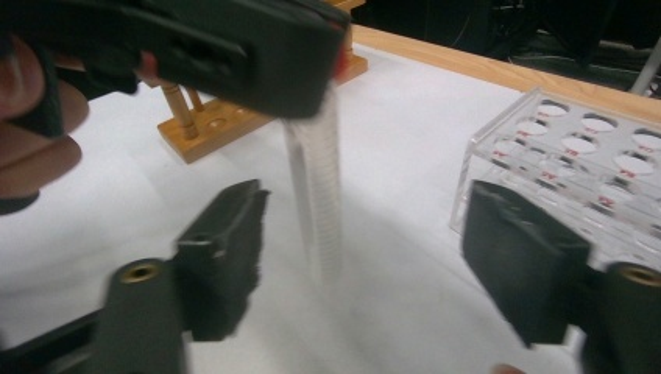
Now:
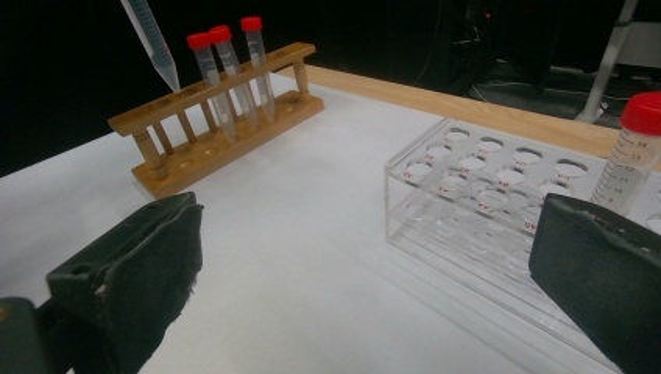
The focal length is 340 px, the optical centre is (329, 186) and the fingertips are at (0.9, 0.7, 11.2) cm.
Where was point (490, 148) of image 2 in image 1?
[599, 127]
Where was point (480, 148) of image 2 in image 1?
[587, 127]
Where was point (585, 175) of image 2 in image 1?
out of view
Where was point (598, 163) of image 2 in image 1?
out of view
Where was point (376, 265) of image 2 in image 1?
[439, 254]
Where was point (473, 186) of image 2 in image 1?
[587, 173]
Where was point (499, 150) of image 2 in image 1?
[612, 130]
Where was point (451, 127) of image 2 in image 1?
[542, 98]
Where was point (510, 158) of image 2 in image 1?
[629, 141]
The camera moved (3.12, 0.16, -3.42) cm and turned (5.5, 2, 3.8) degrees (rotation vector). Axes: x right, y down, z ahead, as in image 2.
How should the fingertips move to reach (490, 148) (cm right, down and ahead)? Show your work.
Same point in image 1: (599, 127)
Lens distortion: small
Without the rotation = (599, 127) rotated by (-5.5, -2, -3.8) degrees = (573, 145)
Shift in x = 573 − 490 = 83 px
Pixels from centre = 573 − 329 = 244 px
Depth = (focal length × move right − pixels from centre × move ahead) / shift = (340 × 3.12 − 244 × (-3.42)) / 83 = (1060.8 − (-834.48)) / 83 = 1895.28 / 83 = 22.8 cm
Right of the camera = (x − centre x) × depth / focal length = (490 − 329) × 22.8 / 340 = 10.8 cm
Down from the camera = (y − centre y) × depth / focal length = (148 − 186) × 22.8 / 340 = -2.5 cm
Offset = (right, down, depth) − fingertips = (10.8, -2.5, 22.8) − (0.9, 0.7, 11.2) = (9.9, -3.2, 11.6) cm
Would closing now pinch that exact spot? no
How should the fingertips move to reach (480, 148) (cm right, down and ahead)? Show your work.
Same point in image 1: (587, 127)
Lens distortion: small
Without the rotation = (587, 127) rotated by (-5.5, -2, -3.8) degrees = (562, 145)
Shift in x = 562 − 480 = 82 px
Pixels from centre = 562 − 329 = 233 px
Depth = (focal length × move right − pixels from centre × move ahead) / shift = (340 × 3.12 − 233 × (-3.42)) / 82 = (1060.8 − (-796.86)) / 82 = 1857.66 / 82 = 22.7 cm
Right of the camera = (x − centre x) × depth / focal length = (480 − 329) × 22.7 / 340 = 10.1 cm
Down from the camera = (y − centre y) × depth / focal length = (148 − 186) × 22.7 / 340 = -2.5 cm
Offset = (right, down, depth) − fingertips = (10.1, -2.5, 22.7) − (0.9, 0.7, 11.2) = (9.2, -3.2, 11.5) cm
Would closing now pinch that exact spot? no
